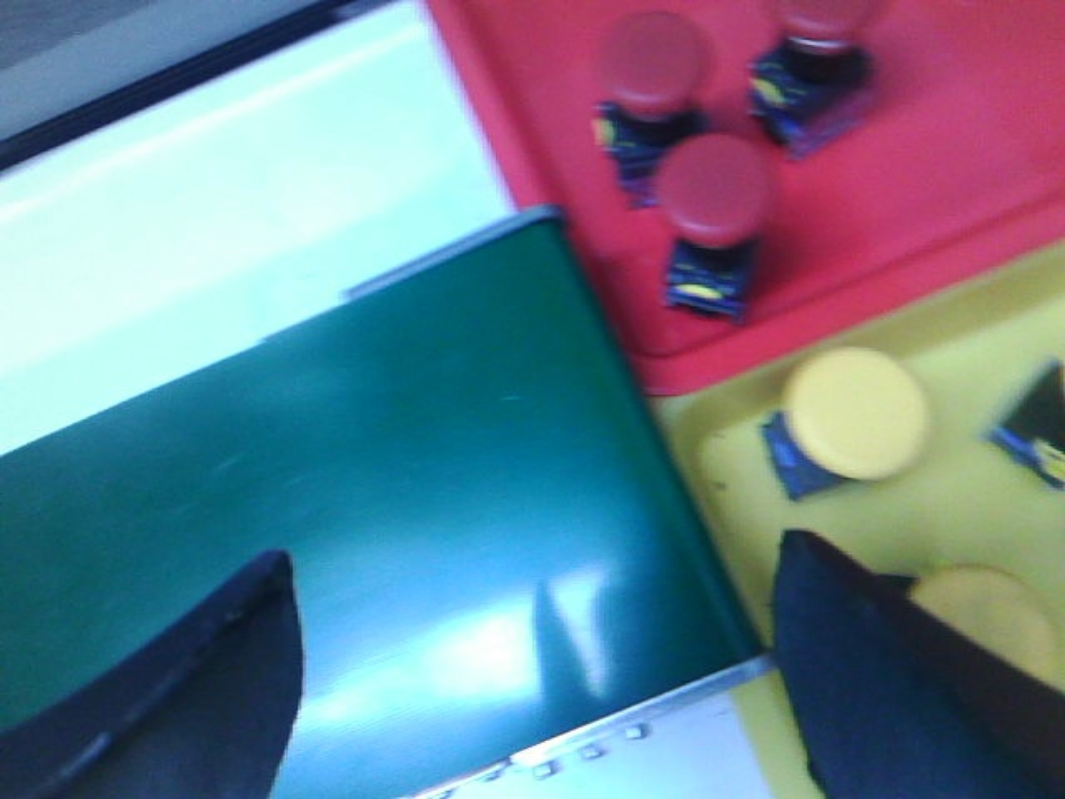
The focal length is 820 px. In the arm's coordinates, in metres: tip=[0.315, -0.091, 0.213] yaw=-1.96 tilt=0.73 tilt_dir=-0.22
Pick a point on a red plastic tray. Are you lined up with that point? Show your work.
Red plastic tray: at (944, 190)
Spot straight below the gripper: (612, 645)
Offset right in the picture ≈ 0.136 m
Offset up in the picture ≈ 0.170 m
Picture right, in the arm's axes = (cos(yaw), sin(yaw)) = (cos(-1.96), sin(-1.96)) = (-0.379, -0.925)
Picture up, in the arm's axes = (-sin(yaw), cos(yaw)) = (0.925, -0.379)
Move = offset right × picture right + offset up × picture up = 0.136 × (-0.379, -0.925) + 0.170 × (0.925, -0.379) = (0.106, -0.190) m
Goal = tip + move = (0.315, -0.091) + (0.106, -0.190) = (0.421, -0.281) m
Length of the move = √(0.106² + (-0.190)²) = 0.218 m
Lined up (within 0.02 m)? 0.218 ≥ 0.02, so no
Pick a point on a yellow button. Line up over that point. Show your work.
Yellow button: at (856, 408)
Spot straight below the gripper: (612, 645)
Offset right in the picture ≈ 0.073 m
Offset up in the picture ≈ 0.061 m
Picture right, in the arm's axes = (cos(yaw), sin(yaw)) = (cos(-1.96), sin(-1.96)) = (-0.379, -0.925)
Picture up, in the arm's axes = (-sin(yaw), cos(yaw)) = (0.925, -0.379)
Move = offset right × picture right + offset up × picture up = 0.073 × (-0.379, -0.925) + 0.061 × (0.925, -0.379) = (0.029, -0.091) m
Goal = tip + move = (0.315, -0.091) + (0.029, -0.091) = (0.344, -0.182) m
Length of the move = √(0.029² + (-0.091)²) = 0.096 m
Lined up already (within 0.02 m)? 0.096 ≥ 0.02, so no
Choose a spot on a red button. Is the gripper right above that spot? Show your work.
Red button: at (656, 54)
Spot straight below the gripper: (612, 645)
Offset right in the picture ≈ 0.026 m
Offset up in the picture ≈ 0.186 m
Picture right, in the arm's axes = (cos(yaw), sin(yaw)) = (cos(-1.96), sin(-1.96)) = (-0.379, -0.925)
Picture up, in the arm's axes = (-sin(yaw), cos(yaw)) = (0.925, -0.379)
Move = offset right × picture right + offset up × picture up = 0.026 × (-0.379, -0.925) + 0.186 × (0.925, -0.379) = (0.162, -0.095) m
Goal = tip + move = (0.315, -0.091) + (0.162, -0.095) = (0.477, -0.186) m
Length of the move = √(0.162² + (-0.095)²) = 0.188 m
Lined up (within 0.02 m)? 0.188 ≥ 0.02, so no
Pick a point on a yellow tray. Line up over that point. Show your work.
Yellow tray: at (977, 340)
Spot straight below the gripper: (612, 645)
Offset right in the picture ≈ 0.138 m
Offset up in the picture ≈ 0.109 m
Picture right, in the arm's axes = (cos(yaw), sin(yaw)) = (cos(-1.96), sin(-1.96)) = (-0.379, -0.925)
Picture up, in the arm's axes = (-sin(yaw), cos(yaw)) = (0.925, -0.379)
Move = offset right × picture right + offset up × picture up = 0.138 × (-0.379, -0.925) + 0.109 × (0.925, -0.379) = (0.049, -0.169) m
Goal = tip + move = (0.315, -0.091) + (0.049, -0.169) = (0.364, -0.260) m
Length of the move = √(0.049² + (-0.169)²) = 0.176 m
Lined up already (within 0.02 m)? 0.176 ≥ 0.02, so no
